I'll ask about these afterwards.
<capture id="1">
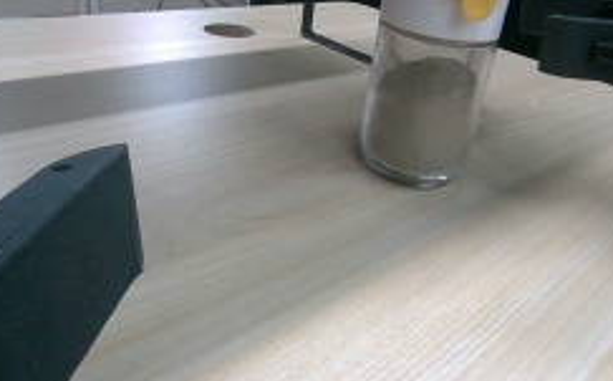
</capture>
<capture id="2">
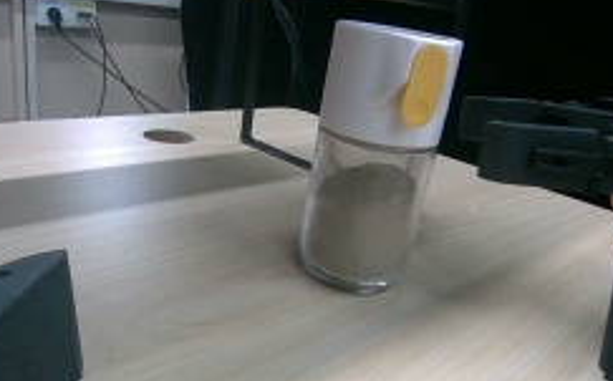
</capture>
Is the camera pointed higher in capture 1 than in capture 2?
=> no
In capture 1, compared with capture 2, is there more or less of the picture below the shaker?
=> more
